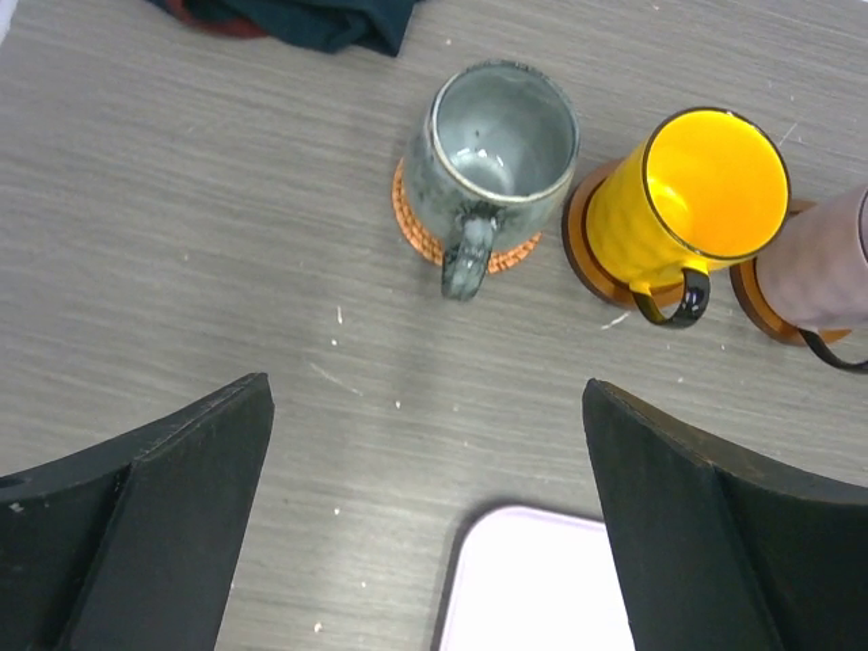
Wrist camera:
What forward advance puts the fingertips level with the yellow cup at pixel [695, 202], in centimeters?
It's 20.7 cm.
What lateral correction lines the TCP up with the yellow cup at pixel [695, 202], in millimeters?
Approximately 175 mm to the right.
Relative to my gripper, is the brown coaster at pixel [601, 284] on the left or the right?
Easy: right.
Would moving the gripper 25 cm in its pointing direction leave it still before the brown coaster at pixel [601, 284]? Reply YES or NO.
NO
